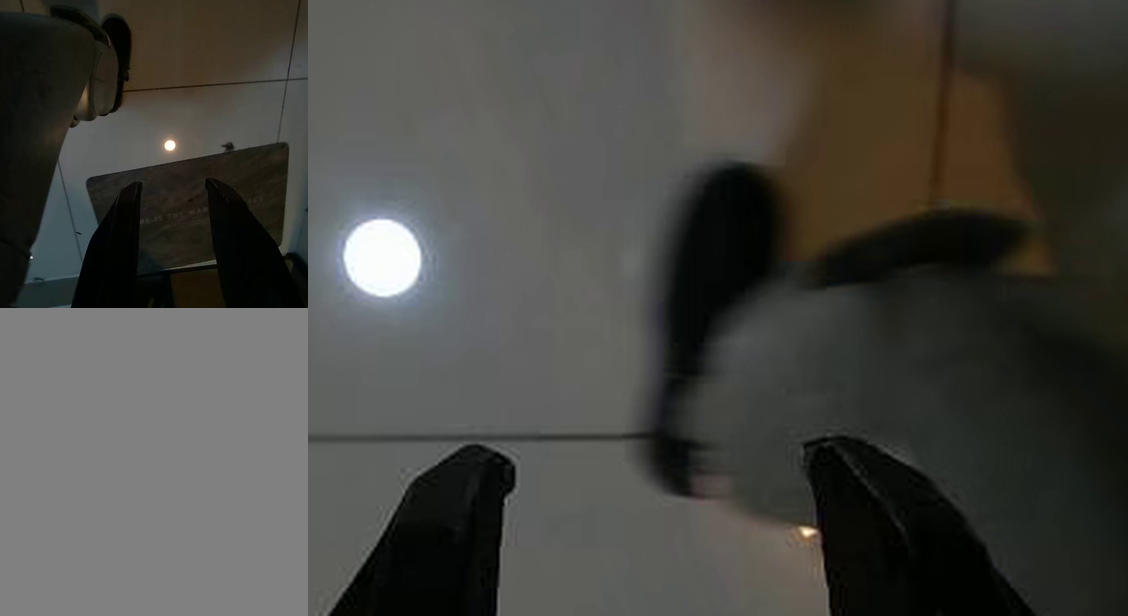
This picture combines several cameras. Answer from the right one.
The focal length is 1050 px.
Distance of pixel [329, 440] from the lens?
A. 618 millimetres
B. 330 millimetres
A
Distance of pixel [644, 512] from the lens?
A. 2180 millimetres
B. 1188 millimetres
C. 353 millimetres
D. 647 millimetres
D
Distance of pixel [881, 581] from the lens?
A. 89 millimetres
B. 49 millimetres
A
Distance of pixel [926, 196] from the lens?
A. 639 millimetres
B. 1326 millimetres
A
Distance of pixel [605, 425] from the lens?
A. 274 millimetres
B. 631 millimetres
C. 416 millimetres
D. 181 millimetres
B
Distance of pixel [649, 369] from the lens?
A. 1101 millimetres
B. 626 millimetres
B
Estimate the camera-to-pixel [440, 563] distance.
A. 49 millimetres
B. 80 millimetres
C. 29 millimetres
B
